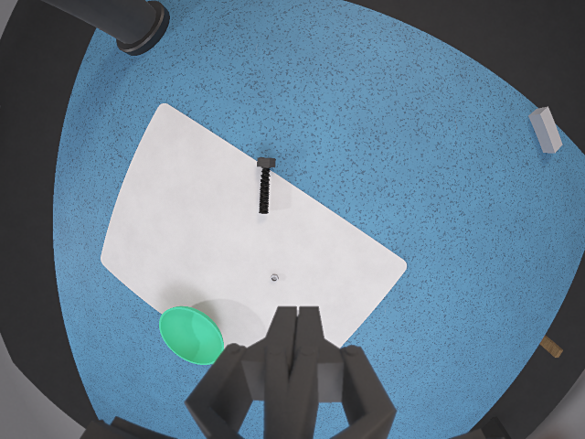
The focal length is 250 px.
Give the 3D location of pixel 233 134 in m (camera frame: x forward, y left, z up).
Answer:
(0.291, 0.073, 0.101)

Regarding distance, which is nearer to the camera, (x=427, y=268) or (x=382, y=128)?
(x=382, y=128)

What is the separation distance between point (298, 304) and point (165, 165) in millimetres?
254

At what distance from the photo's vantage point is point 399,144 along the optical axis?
27.8 cm

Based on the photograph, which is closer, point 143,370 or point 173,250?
point 173,250

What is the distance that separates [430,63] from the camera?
251 millimetres

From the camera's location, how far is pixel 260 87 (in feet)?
0.909

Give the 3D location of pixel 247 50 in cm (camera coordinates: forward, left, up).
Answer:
(26.8, 6.2, 21.0)

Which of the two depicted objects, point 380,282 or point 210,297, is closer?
point 380,282

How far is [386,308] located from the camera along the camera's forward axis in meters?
0.321

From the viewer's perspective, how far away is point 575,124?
897mm

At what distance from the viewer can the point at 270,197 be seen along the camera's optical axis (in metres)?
0.301

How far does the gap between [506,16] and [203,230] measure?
2042 millimetres

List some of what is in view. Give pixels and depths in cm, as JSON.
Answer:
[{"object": "block", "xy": [546, 130], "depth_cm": 22.3}, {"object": "bolt", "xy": [265, 183], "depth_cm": 28.4}, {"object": "bowl", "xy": [191, 335], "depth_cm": 34.9}]

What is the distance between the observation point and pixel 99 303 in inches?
14.39

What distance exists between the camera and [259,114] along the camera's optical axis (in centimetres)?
28.4

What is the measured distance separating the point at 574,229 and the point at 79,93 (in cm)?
93.8

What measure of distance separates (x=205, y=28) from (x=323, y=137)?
0.227 metres
